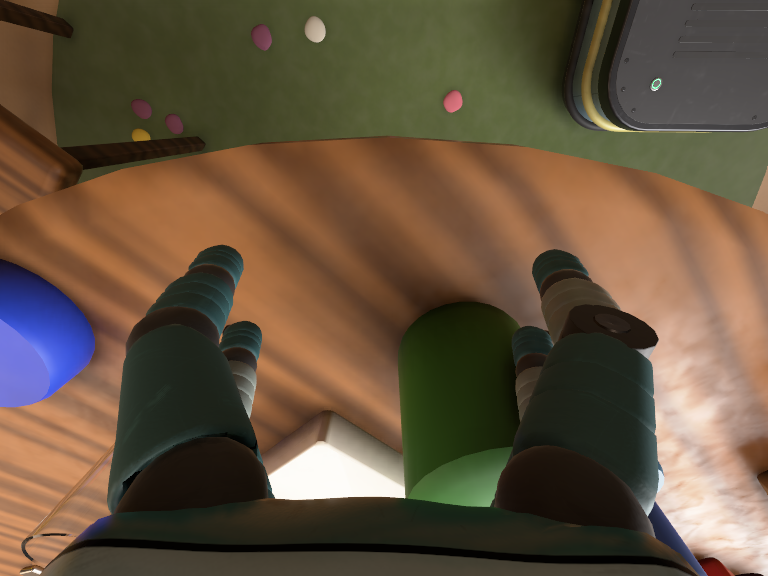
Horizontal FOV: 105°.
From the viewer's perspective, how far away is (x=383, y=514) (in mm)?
34

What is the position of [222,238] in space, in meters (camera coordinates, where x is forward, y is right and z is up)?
(0.167, -0.092, 0.028)

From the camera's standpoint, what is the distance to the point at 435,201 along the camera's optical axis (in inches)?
6.11

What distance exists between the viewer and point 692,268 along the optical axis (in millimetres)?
173

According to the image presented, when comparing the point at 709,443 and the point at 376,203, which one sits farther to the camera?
the point at 709,443

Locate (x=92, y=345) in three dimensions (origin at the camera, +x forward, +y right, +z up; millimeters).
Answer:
(202, -201, -40)

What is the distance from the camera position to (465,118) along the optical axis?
2.654ft

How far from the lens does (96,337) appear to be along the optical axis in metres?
0.20

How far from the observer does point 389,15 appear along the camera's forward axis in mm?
705

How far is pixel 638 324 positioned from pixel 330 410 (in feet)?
0.71

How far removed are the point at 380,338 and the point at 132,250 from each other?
0.16 meters

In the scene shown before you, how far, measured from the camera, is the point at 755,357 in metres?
0.21

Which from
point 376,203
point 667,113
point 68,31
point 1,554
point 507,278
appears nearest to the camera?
point 376,203

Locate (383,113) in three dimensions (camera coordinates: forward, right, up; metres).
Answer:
(0.805, -0.001, 0.479)

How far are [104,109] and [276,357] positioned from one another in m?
1.06

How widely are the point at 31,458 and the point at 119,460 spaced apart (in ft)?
1.32

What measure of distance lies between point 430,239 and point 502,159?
5.4 cm

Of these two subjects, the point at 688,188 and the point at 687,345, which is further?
the point at 687,345

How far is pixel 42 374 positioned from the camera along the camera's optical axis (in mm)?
177

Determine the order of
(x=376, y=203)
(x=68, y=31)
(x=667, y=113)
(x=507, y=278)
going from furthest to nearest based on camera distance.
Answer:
(x=68, y=31), (x=667, y=113), (x=507, y=278), (x=376, y=203)

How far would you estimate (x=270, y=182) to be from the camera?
0.15m

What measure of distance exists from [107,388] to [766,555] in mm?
749

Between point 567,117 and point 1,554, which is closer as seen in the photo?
point 1,554
